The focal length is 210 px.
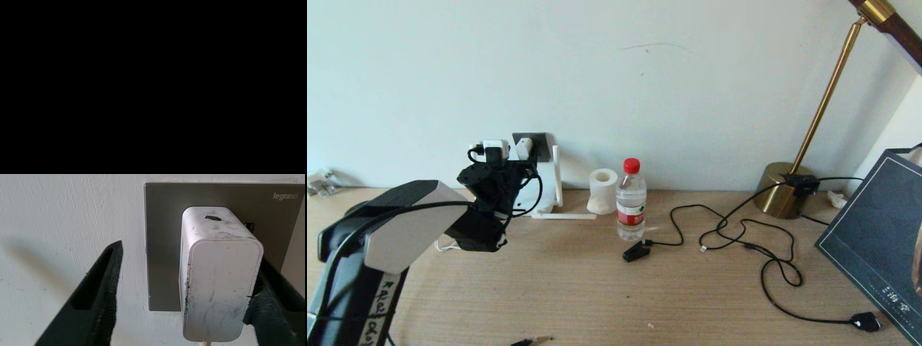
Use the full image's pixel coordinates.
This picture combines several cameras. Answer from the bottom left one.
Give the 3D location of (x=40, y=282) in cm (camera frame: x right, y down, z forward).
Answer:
(-8.2, 1.6, 15.7)

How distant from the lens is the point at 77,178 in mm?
121

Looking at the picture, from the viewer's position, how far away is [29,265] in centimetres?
15.0

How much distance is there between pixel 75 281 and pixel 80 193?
0.209 ft

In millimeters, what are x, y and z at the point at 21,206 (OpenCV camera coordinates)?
(-80, -32, 131)

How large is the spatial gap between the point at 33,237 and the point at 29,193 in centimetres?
2.8

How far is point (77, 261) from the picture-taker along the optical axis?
0.481 feet

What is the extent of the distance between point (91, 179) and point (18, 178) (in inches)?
1.67

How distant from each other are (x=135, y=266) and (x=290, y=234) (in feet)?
0.323

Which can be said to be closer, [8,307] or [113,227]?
[113,227]

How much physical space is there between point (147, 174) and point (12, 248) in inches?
4.06

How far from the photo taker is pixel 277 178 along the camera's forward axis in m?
0.112

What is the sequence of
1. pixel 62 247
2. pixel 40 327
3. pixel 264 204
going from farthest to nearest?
1. pixel 40 327
2. pixel 62 247
3. pixel 264 204

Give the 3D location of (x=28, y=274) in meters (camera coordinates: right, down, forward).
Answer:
(-0.089, 0.010, 0.154)

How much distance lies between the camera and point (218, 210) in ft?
0.347

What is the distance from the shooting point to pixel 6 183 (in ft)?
0.408

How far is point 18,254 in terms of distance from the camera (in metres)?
0.146

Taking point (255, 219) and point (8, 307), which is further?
point (8, 307)

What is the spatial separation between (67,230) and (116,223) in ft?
0.107

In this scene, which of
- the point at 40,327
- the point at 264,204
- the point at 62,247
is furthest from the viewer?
the point at 40,327

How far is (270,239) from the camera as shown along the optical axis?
121 mm

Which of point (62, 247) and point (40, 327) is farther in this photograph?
point (40, 327)

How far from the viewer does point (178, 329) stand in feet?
0.564
